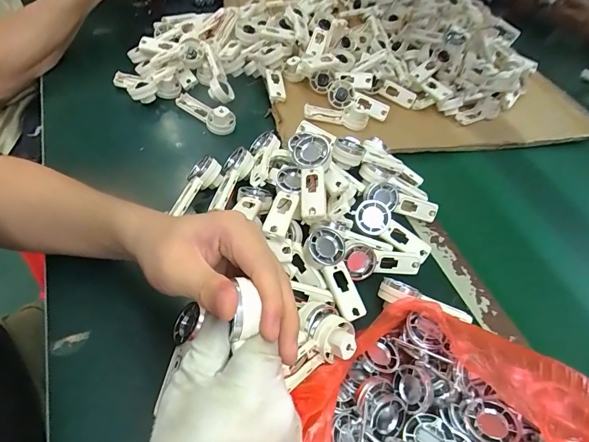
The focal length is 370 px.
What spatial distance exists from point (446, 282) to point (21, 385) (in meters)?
0.489

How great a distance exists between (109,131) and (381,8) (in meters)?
0.541

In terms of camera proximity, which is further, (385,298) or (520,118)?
(520,118)

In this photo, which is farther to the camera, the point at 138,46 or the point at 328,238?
the point at 138,46

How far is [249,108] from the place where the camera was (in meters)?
0.574

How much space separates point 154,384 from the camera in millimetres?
331

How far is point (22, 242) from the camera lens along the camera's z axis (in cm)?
33.1

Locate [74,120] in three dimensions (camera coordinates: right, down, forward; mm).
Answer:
(-357, -164, 605)

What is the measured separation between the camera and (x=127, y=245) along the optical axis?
274 mm

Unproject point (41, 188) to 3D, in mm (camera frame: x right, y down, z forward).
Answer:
(-226, -29, 333)

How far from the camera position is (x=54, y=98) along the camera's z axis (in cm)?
60.9

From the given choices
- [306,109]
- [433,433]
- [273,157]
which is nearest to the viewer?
[433,433]

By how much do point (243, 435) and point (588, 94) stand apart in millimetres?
900

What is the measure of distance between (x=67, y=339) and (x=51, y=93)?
1.525 ft

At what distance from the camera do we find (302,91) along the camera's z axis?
59.1 cm

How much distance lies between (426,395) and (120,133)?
21.53 inches

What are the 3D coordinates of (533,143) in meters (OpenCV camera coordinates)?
(0.385, -0.125, 0.597)

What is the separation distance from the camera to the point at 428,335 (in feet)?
1.131

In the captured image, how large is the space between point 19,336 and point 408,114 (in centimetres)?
64.9

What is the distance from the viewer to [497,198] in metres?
0.618

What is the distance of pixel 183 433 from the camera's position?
0.195m

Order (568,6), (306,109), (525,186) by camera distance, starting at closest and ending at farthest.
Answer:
(306,109), (525,186), (568,6)

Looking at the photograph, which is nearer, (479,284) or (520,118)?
(479,284)
